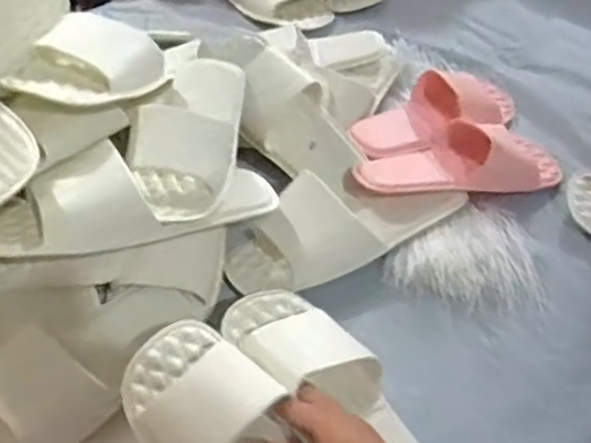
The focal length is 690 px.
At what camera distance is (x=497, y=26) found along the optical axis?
95.7 cm

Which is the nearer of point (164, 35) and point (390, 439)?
point (390, 439)

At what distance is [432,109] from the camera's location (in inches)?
32.13

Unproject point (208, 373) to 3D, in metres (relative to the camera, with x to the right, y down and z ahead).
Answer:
(-0.066, 0.117, 0.535)

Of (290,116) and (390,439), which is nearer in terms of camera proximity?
(390,439)

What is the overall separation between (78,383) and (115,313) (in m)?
0.080

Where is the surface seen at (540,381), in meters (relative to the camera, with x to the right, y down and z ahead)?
(0.217, 0.141, 0.606)

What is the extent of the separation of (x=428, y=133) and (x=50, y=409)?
0.492 m

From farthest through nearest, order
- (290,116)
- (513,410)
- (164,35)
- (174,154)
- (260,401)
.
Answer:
(164,35) → (290,116) → (174,154) → (513,410) → (260,401)

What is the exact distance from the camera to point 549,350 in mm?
619

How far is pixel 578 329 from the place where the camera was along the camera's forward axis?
62.7 centimetres

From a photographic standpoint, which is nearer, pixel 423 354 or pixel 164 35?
pixel 423 354

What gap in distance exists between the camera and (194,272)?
670mm

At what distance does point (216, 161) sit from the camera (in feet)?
2.177

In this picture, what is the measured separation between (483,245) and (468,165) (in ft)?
0.350

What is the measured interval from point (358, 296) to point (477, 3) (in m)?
0.557

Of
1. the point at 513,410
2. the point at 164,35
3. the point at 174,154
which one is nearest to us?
the point at 513,410

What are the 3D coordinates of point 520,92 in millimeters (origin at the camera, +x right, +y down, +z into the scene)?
(291, -167, 880)

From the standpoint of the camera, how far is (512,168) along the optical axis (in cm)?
72.4

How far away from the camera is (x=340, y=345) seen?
587 millimetres

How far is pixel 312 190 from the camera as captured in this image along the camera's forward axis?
691mm

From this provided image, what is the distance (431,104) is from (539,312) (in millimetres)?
295

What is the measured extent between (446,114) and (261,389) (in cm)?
42.9
